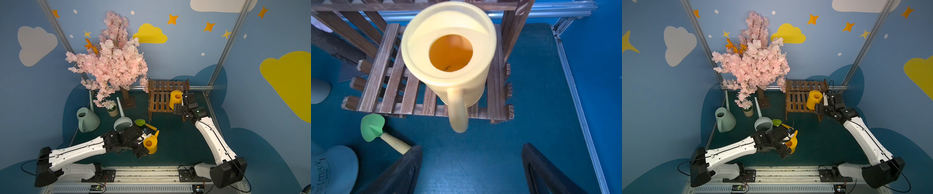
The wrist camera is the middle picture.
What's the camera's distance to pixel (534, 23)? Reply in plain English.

The distance between the lens and pixel (534, 23) is 451 mm.

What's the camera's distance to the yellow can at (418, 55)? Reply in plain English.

The distance between the lens and the yellow can at (418, 55) is 99 mm.

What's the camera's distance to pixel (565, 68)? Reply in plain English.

The distance between the lens and pixel (565, 68) is 412 mm.

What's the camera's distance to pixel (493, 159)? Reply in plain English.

The distance between the lens and pixel (493, 159) is 308 mm.

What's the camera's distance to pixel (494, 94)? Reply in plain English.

The distance between the lens and pixel (494, 94) is 203 mm.

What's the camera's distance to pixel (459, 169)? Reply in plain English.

The distance between the lens and pixel (459, 169) is 304 mm.

